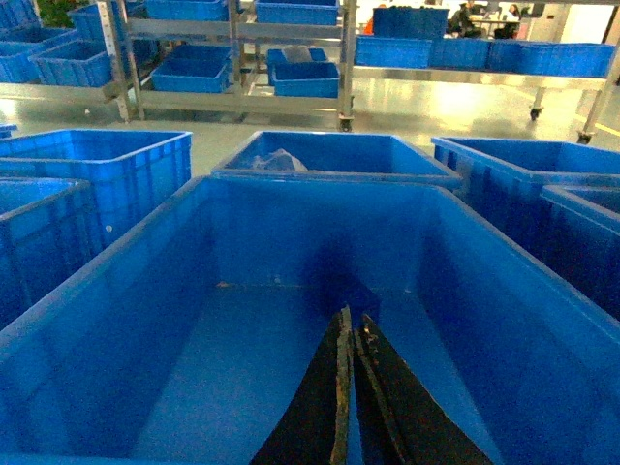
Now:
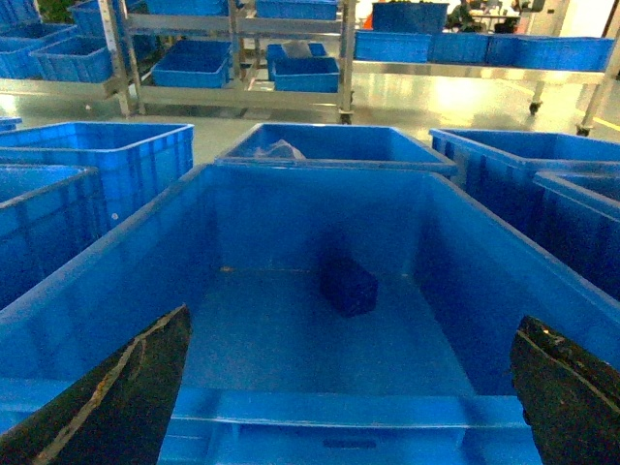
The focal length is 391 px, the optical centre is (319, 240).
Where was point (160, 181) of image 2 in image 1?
[156, 192]
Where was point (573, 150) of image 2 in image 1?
[578, 161]
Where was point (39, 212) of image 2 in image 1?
[25, 230]
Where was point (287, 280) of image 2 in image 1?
[286, 296]
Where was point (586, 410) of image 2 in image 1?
on the gripper
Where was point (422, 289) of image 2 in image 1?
[426, 307]
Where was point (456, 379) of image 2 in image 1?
[463, 407]
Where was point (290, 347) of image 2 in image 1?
[288, 370]
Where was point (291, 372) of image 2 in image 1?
[289, 399]
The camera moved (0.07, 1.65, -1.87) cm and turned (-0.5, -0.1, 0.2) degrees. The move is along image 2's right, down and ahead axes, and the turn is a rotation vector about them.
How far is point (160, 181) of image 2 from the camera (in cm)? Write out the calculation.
Same point in image 1: (156, 192)
Lens distortion: small
Corrected for the turn = (156, 192) rotated by (0.5, 0.1, -0.2) degrees = (156, 189)
Parallax in y = 189 - 181 = 8 px, too small to triangulate
Depth by eye ≈ 77.7 cm
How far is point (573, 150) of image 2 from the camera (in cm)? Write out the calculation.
Same point in image 1: (578, 161)
Lens distortion: small
Corrected for the turn = (578, 161) rotated by (0.5, 0.1, -0.2) degrees = (579, 156)
Parallax in x = 579 - 573 = 6 px, too small to triangulate
Depth by eye ≈ 93.3 cm
